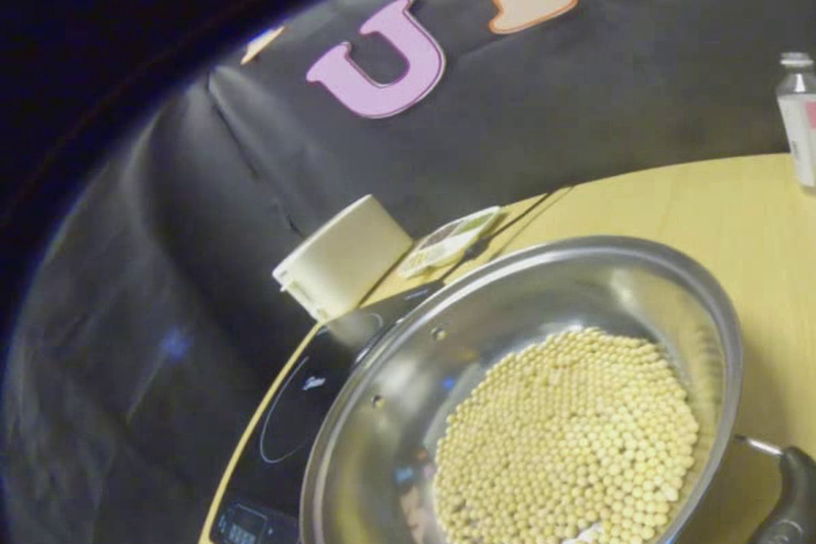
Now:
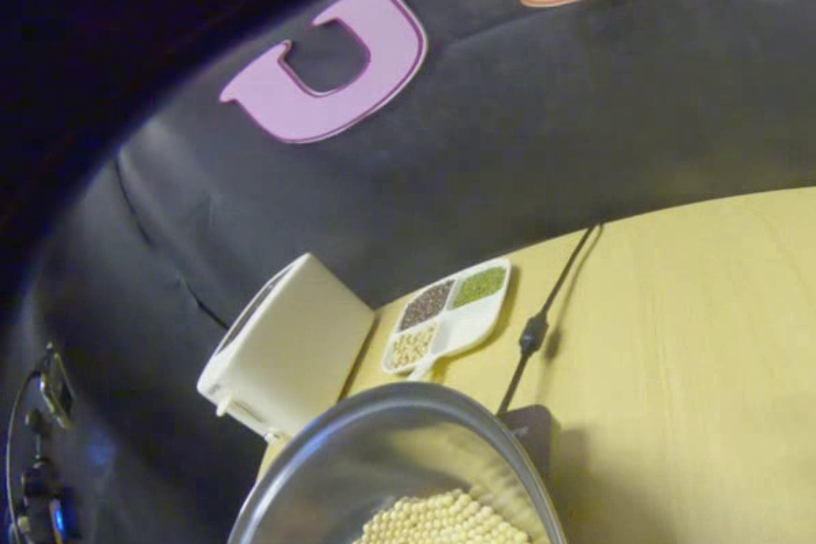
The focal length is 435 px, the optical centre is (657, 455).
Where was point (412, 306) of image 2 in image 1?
[433, 236]
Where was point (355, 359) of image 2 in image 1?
[390, 267]
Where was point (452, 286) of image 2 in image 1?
[460, 224]
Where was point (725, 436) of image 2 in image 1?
hidden
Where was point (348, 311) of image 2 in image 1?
[393, 237]
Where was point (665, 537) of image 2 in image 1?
hidden
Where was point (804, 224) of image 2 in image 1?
[704, 181]
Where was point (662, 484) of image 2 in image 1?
hidden
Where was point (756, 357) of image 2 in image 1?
hidden
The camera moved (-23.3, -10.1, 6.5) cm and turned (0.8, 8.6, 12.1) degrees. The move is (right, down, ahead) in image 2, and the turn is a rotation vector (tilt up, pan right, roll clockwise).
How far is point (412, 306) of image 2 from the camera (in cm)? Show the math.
Match in image 1: (433, 236)
Lens distortion: too large to triangulate
Depth ≈ 42.3 cm
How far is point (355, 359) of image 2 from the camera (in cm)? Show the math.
Match in image 1: (390, 267)
Lens distortion: too large to triangulate
Depth ≈ 41.9 cm
